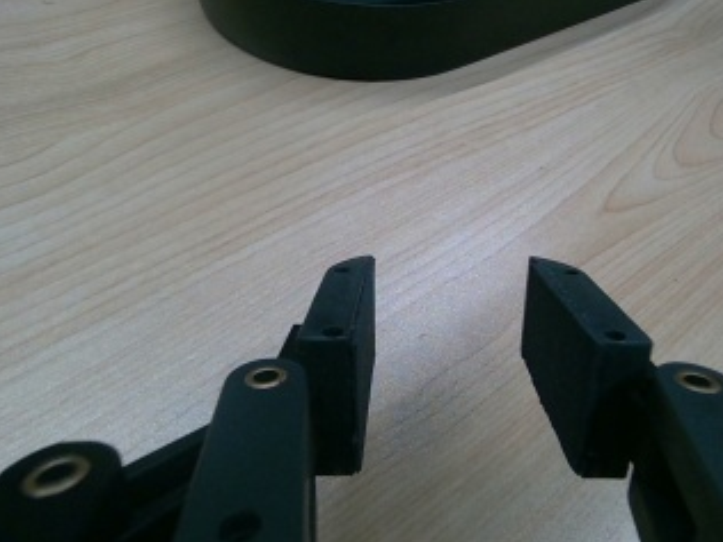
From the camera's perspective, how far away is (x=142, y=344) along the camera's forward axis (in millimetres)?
133

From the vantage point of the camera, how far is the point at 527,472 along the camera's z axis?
0.376 feet

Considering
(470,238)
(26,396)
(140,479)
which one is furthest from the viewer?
(470,238)

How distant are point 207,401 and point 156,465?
60 millimetres

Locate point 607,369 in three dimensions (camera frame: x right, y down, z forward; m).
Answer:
(0.036, 0.014, 0.069)

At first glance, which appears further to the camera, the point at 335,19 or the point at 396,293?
the point at 335,19

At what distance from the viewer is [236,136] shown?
0.598ft

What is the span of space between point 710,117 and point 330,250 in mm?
177

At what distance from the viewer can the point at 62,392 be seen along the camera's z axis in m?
0.125

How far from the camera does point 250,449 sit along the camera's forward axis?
0.058 m

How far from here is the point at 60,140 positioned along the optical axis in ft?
0.582

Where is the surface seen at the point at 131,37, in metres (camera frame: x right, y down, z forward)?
(-0.096, -0.098, 0.216)

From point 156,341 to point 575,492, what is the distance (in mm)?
110

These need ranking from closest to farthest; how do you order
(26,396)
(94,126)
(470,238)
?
(26,396) → (470,238) → (94,126)

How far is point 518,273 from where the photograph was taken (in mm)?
149

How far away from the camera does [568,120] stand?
0.642 ft

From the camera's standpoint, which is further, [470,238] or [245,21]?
[245,21]

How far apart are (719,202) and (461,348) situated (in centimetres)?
11.9

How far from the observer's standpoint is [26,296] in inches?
5.54

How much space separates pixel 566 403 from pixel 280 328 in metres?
0.079

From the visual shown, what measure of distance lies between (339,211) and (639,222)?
102 mm

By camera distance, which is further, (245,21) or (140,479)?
(245,21)

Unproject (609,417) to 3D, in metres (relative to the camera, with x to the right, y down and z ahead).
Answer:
(0.037, 0.022, 0.071)
